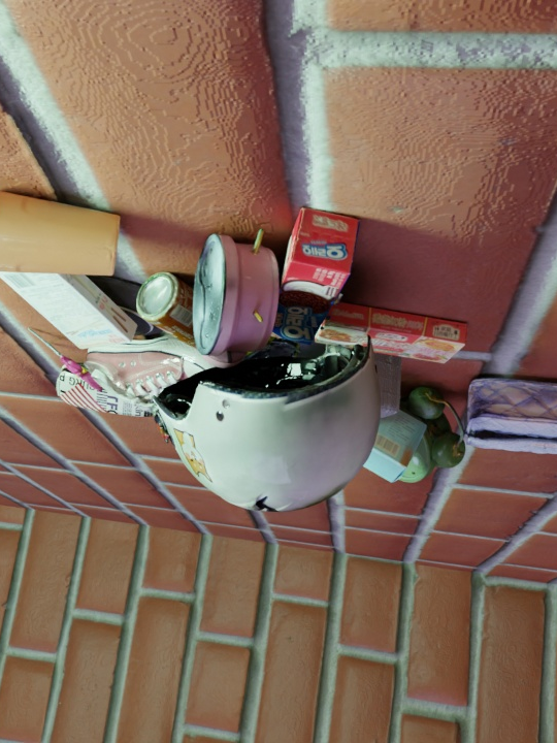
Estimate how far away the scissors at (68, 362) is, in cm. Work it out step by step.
Opposite edges: (27, 329), (104, 390)
True span parallel to the image plane ≈ 13.4 cm
Span in pixels = √((104 - 27)² + (390 - 329)²) = 98 px
Focal length ≈ 950 px
Distance = focal length · true span / span in pixels = 950 · 13.4 / 98 = 129.9 cm
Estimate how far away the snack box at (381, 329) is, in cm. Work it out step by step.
Opposite edges: (322, 321), (465, 344)
True span parallel to the image plane ≈ 16.1 cm
Span in pixels = √((465 - 322)² + (344 - 321)²) = 145 px
Distance = focal length · true span / span in pixels = 950 · 16.1 / 145 = 105.5 cm
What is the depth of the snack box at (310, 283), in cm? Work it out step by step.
Opposite edges: (328, 211), (302, 343)
True span parallel to the image plane ≈ 13.1 cm
Span in pixels = √((328 - 302)² + (343 - 211)²) = 135 px
Distance = focal length · true span / span in pixels = 950 · 13.1 / 135 = 92.2 cm
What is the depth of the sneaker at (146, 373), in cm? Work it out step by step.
Opposite edges: (101, 382), (225, 359)
True span parallel to the image plane ≈ 16.2 cm
Span in pixels = √((225 - 101)² + (382 - 359)²) = 126 px
Distance = focal length · true span / span in pixels = 950 · 16.2 / 126 = 122.1 cm
